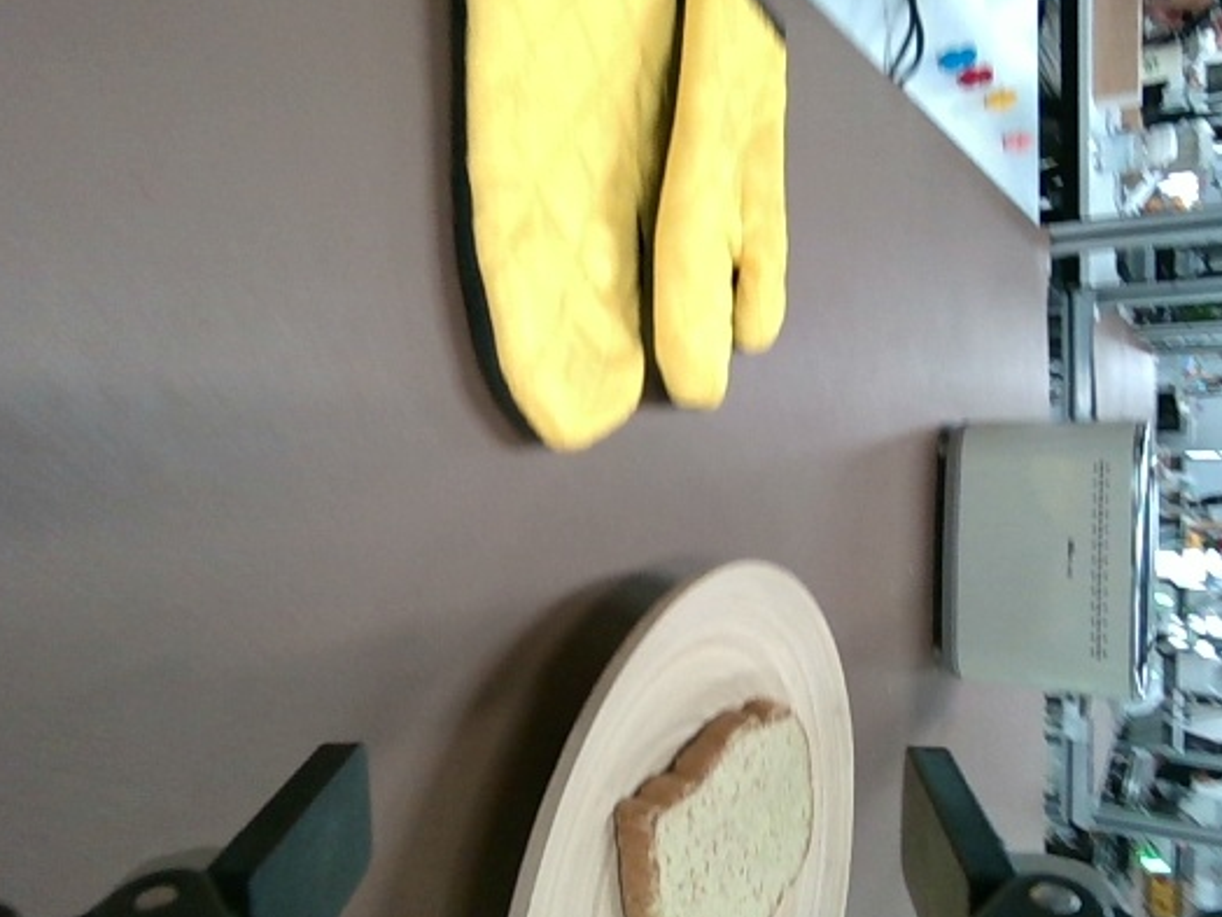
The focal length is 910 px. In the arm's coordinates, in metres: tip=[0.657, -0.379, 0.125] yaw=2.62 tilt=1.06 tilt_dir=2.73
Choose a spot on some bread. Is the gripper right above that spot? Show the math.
Bread: at (714, 834)
Going straight down, the gripper lands at: (195, 710)
Offset right in the picture ≈ 0.208 m
Offset up in the picture ≈ -0.099 m
Picture right, in the arm's axes = (cos(yaw), sin(yaw)) = (cos(2.62), sin(2.62)) = (-0.867, 0.498)
Picture up, in the arm's axes = (-sin(yaw), cos(yaw)) = (-0.498, -0.867)
Move = offset right × picture right + offset up × picture up = 0.208 × (-0.867, 0.498) + (-0.099) × (-0.498, -0.867) = (-0.131, 0.189) m
Target = tip + move = (0.657, -0.379) + (-0.131, 0.189) = (0.526, -0.190) m
Length of the move = √((-0.131)² + 0.189²) = 0.230 m
Lined up (within 0.02 m)? 0.230 ≥ 0.02, so no
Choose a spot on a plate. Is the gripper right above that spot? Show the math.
Plate: at (740, 635)
Going straight down, the gripper lands at: (195, 710)
Offset right in the picture ≈ 0.243 m
Offset up in the picture ≈ -0.018 m, ignoring height (the point only appears above the landing spot because of the viewpoint)
Picture right, in the arm's axes = (cos(yaw), sin(yaw)) = (cos(2.62), sin(2.62)) = (-0.867, 0.498)
Picture up, in the arm's axes = (-sin(yaw), cos(yaw)) = (-0.498, -0.867)
Move = offset right × picture right + offset up × picture up = 0.243 × (-0.867, 0.498) + (-0.018) × (-0.498, -0.867) = (-0.202, 0.137) m
Target = tip + move = (0.657, -0.379) + (-0.202, 0.137) = (0.455, -0.242) m
Length of the move = √((-0.202)² + 0.137²) = 0.244 m
Lined up (within 0.02 m)? 0.244 ≥ 0.02, so no
